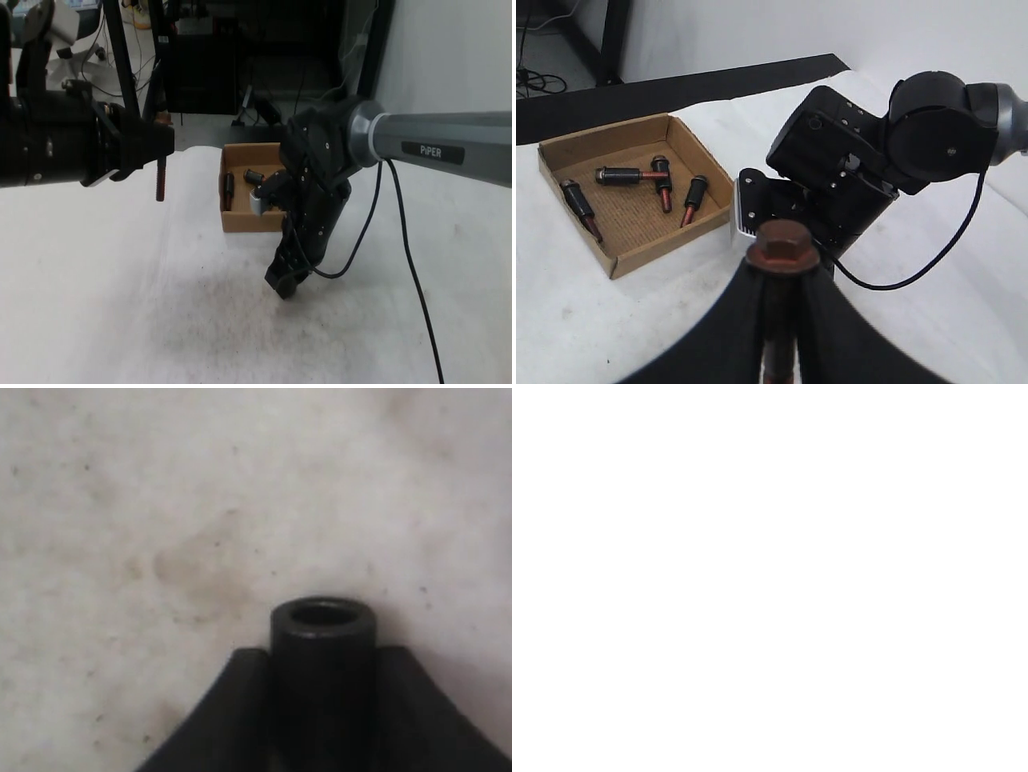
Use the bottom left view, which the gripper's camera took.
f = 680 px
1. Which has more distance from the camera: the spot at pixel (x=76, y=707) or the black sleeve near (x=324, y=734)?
spot at pixel (x=76, y=707)
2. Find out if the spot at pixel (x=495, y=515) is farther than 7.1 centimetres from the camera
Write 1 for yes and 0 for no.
1
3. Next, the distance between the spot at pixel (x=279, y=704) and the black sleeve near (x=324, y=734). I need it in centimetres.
0.8
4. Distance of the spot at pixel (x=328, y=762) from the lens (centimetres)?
11.1
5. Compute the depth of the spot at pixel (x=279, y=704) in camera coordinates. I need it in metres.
0.112
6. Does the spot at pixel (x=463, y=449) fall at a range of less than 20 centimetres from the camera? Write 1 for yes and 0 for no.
1
